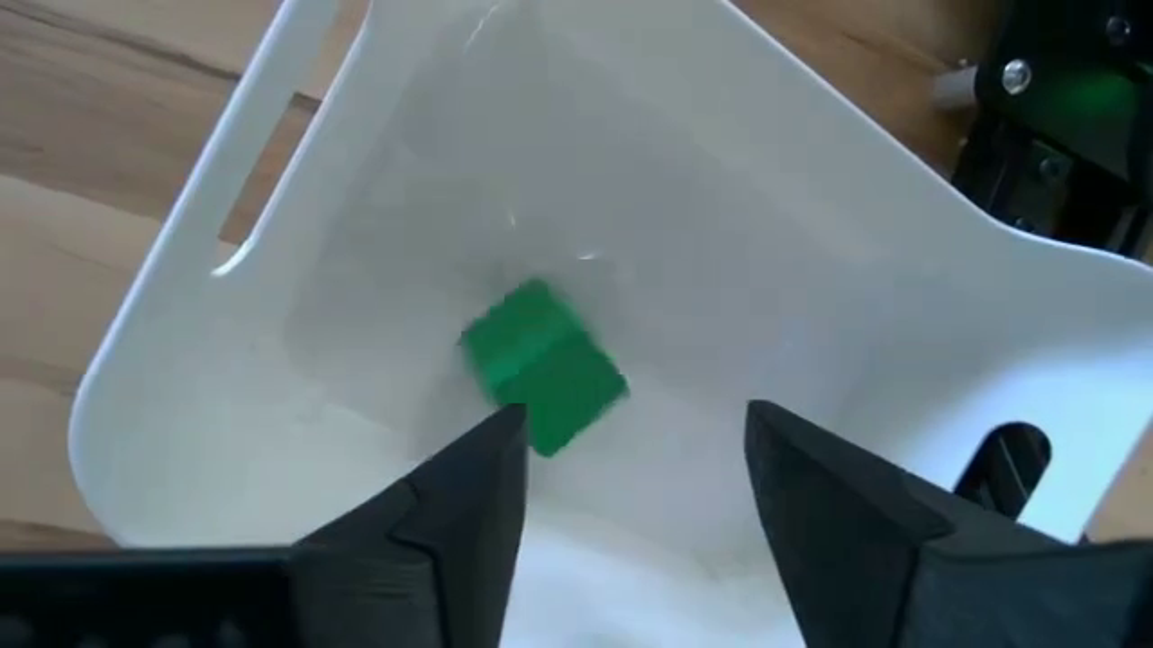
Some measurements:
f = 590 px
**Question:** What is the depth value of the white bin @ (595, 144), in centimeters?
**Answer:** 17.6 centimeters

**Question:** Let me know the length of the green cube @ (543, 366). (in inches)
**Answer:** 1.8 inches

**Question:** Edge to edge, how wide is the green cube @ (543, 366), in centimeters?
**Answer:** 3.1 centimeters

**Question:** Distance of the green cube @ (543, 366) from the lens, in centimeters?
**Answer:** 15.8 centimeters

